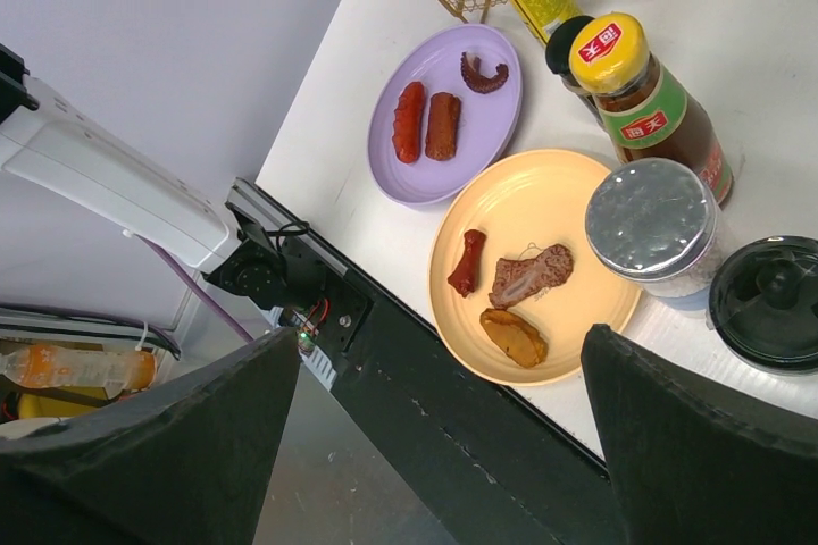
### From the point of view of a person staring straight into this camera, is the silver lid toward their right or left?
left

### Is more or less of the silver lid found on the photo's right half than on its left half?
more

